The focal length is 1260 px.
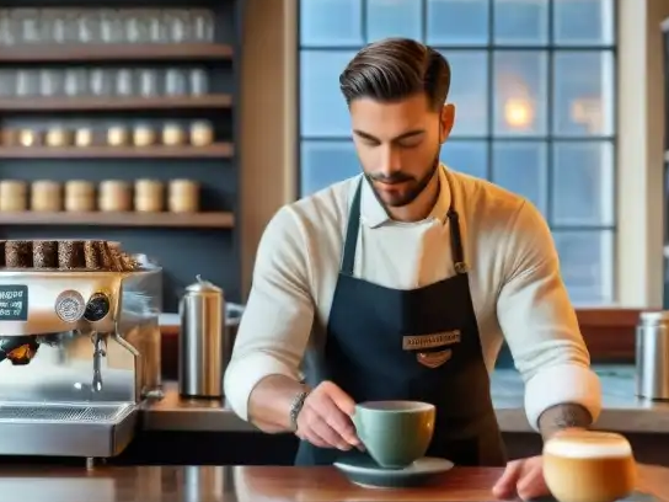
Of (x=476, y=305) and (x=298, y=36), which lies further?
(x=298, y=36)

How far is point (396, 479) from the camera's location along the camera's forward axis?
6.00ft

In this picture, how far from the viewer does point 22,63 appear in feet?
17.7

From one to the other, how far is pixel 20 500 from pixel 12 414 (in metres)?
0.70

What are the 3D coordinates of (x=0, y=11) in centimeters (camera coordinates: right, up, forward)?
(-143, 102, 545)

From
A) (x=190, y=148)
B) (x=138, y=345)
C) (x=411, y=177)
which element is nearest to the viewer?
(x=411, y=177)

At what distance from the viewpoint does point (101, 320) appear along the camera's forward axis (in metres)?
2.54

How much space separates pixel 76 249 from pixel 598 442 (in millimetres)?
1392

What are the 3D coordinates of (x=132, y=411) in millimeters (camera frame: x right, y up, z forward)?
(-417, -331, 2595)

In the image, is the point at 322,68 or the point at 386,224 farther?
the point at 322,68

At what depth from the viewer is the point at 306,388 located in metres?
2.25

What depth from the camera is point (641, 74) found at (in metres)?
5.60

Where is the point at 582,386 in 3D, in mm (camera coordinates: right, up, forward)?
(430, -236, 2174)

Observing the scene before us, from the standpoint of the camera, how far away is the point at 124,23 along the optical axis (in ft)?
17.6

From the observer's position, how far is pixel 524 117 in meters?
5.89

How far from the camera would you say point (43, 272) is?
2570 mm

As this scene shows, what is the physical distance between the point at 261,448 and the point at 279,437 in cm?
5

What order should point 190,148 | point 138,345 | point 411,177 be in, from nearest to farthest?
point 411,177 < point 138,345 < point 190,148

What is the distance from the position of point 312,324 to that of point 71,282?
51 centimetres

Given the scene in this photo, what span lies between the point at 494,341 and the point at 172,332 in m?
1.96

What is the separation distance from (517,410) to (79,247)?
114cm

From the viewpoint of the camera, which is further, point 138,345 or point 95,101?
point 95,101

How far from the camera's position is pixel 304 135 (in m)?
5.86
